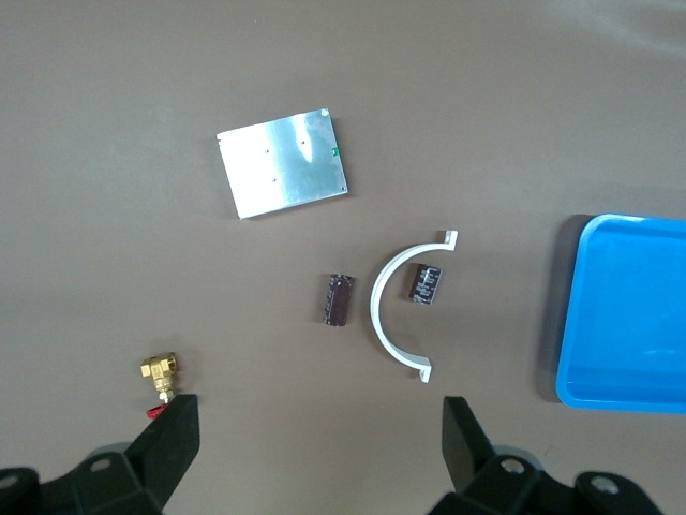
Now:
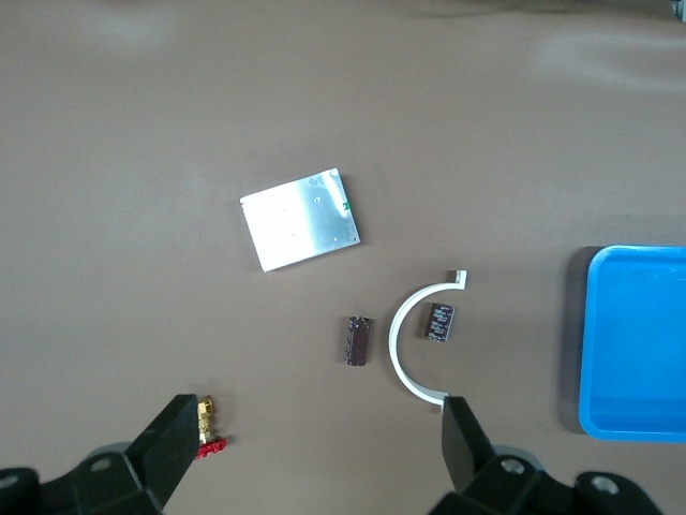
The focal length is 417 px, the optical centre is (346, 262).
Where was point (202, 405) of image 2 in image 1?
[164, 362]
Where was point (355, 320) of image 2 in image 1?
[336, 277]
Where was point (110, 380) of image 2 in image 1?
[60, 331]
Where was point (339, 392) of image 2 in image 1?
[315, 353]
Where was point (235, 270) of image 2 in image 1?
[207, 217]
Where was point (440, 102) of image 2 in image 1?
[442, 45]
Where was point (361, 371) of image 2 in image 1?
[340, 332]
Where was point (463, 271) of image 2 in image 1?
[454, 232]
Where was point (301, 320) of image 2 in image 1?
[278, 275]
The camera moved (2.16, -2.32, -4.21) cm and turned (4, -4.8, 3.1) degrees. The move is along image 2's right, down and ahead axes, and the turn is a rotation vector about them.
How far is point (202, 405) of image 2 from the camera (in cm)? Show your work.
Same point in image 1: (164, 362)
Lens distortion: small
Without the rotation = (164, 362) rotated by (-4, 4.8, -3.1) degrees = (207, 398)
Disparity in y = 398 - 405 = -7 px, too small to triangulate
Estimated depth: about 56.1 cm
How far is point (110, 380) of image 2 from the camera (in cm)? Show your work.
Same point in image 1: (60, 331)
Lens distortion: small
Without the rotation = (60, 331) rotated by (-4, 4.8, -3.1) degrees = (110, 371)
Disparity in y = 371 - 380 = -9 px, too small to triangulate
Estimated depth: about 57.5 cm
